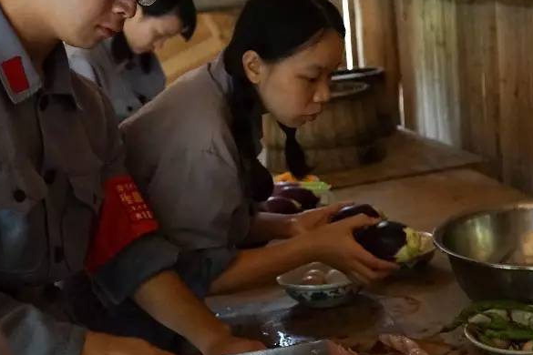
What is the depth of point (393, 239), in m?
2.08
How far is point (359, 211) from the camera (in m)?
2.25
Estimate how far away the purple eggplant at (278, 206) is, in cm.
243.8
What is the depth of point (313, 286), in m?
2.02
